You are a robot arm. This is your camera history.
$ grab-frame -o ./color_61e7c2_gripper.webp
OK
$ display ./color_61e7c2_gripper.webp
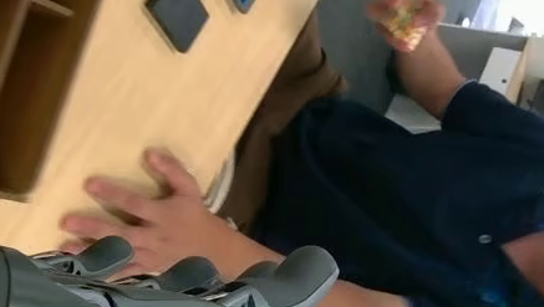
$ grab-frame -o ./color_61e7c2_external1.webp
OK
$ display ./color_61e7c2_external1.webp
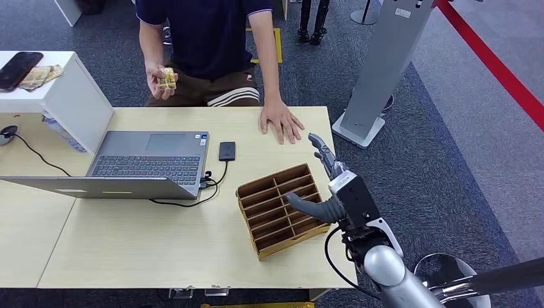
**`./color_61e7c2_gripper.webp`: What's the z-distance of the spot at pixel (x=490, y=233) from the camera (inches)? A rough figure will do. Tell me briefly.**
Roughly 26 inches.

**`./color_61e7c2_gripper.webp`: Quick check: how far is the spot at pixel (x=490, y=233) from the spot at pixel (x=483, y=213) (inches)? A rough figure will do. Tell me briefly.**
Around 1 inch.

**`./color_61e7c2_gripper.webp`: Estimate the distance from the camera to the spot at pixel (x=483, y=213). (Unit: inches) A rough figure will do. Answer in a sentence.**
I'd say 26 inches.

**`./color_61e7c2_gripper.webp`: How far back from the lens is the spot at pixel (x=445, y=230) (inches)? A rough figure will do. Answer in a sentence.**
It's 26 inches away.

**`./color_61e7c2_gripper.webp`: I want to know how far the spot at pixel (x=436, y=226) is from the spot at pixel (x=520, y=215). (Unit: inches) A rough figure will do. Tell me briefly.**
About 4 inches.

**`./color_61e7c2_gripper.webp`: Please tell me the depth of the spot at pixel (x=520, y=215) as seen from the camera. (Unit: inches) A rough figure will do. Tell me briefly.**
26 inches from the camera.

